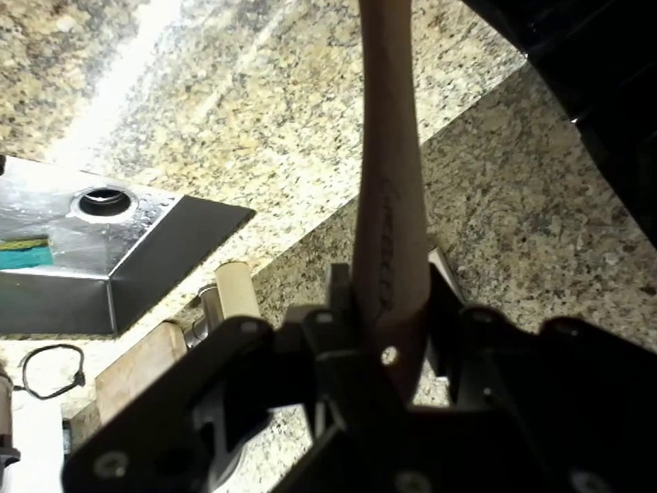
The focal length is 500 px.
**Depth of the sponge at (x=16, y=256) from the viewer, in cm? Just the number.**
91.6

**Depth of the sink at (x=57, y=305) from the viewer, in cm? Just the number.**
101.5

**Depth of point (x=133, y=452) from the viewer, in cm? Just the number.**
8.0

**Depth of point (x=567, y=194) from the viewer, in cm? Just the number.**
58.3

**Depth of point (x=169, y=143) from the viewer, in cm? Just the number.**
57.0

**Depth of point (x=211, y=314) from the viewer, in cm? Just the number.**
89.8

